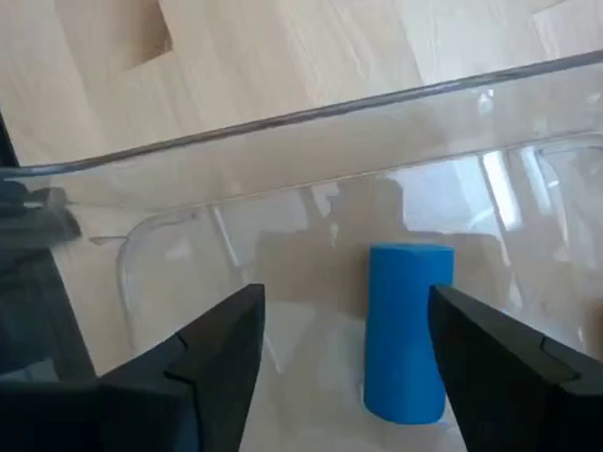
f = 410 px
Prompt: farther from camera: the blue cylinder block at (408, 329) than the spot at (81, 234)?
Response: No

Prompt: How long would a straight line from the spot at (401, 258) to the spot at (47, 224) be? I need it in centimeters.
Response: 16 centimeters

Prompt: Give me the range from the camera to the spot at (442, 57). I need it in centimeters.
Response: 16 centimeters

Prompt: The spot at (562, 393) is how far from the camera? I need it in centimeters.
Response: 6 centimeters

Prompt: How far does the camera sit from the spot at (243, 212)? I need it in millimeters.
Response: 181 millimeters

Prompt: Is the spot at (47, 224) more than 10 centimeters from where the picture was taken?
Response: Yes

